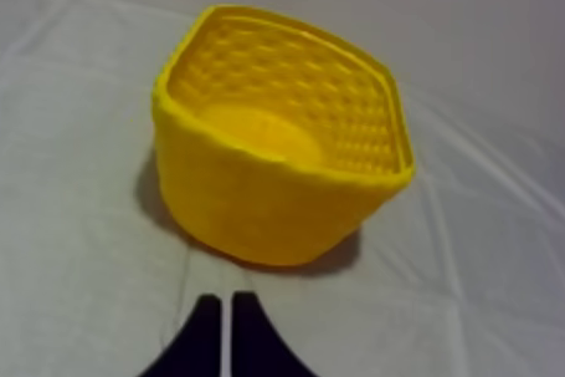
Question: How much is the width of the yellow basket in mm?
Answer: 160 mm.

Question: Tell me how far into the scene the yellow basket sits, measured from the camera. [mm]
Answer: 469 mm.

